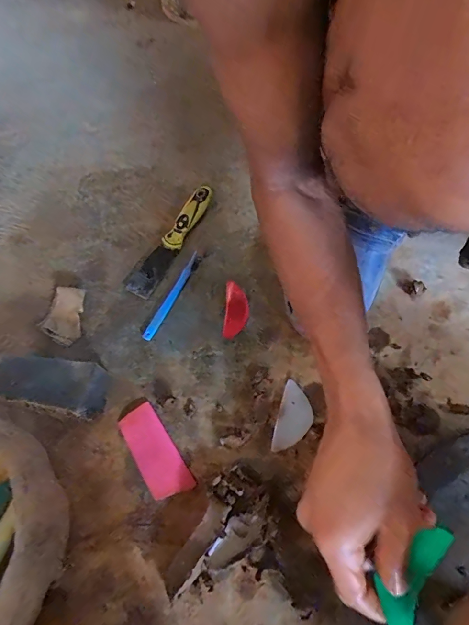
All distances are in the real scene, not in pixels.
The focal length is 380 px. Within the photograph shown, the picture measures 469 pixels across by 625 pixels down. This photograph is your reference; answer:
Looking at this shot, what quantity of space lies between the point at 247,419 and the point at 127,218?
1.104 ft

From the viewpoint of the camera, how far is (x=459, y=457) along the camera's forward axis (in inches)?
13.43

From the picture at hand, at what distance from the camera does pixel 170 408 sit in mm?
453

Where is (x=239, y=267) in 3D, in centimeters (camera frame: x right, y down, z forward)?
(0.7, -6.2, 52.4)

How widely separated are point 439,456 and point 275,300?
0.25 metres

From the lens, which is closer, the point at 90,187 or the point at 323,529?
the point at 323,529

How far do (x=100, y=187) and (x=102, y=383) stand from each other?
31.0 cm

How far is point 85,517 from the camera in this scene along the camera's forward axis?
0.41m

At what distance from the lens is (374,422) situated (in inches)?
10.59

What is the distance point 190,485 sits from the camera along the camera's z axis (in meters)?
0.41

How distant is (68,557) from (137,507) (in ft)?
0.25

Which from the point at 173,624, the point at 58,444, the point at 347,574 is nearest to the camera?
the point at 347,574

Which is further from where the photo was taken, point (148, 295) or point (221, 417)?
point (148, 295)

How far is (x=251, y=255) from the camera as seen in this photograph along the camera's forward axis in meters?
0.53

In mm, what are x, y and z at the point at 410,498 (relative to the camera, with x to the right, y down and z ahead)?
(120, 128, 260)

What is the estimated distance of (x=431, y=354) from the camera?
464mm

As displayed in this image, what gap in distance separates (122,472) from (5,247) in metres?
0.37

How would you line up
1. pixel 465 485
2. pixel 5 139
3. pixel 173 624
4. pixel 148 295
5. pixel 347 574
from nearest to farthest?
pixel 347 574, pixel 465 485, pixel 173 624, pixel 148 295, pixel 5 139

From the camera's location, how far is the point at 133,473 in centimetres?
43.0

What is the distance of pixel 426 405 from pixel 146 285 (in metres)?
0.38

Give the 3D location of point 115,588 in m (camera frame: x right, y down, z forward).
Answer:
(-0.118, 0.274, 0.378)

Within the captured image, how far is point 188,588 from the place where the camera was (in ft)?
1.24

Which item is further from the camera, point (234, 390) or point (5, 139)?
point (5, 139)
